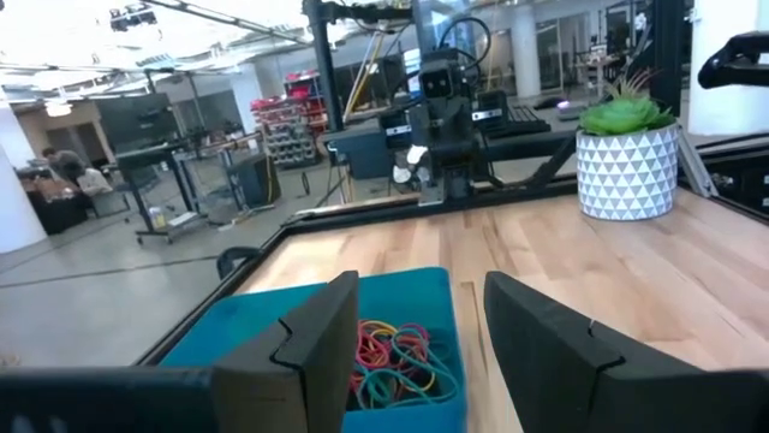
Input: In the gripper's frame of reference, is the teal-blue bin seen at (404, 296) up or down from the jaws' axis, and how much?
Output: 159 millimeters down
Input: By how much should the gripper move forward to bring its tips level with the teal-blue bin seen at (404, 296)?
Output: 260 millimeters
